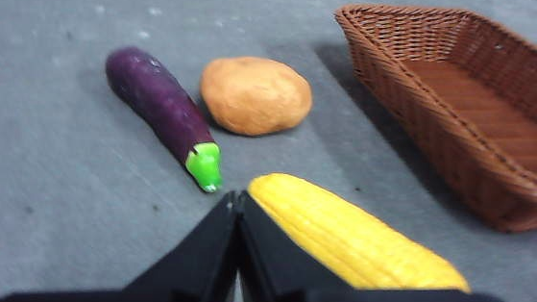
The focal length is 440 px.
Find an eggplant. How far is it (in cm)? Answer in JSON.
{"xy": [162, 112], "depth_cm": 31.5}
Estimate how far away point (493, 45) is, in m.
0.477
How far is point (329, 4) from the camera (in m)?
0.666
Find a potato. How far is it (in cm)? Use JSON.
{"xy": [256, 93], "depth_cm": 32.6}
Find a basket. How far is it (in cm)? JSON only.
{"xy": [460, 102], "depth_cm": 44.5}
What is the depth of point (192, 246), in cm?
9.5
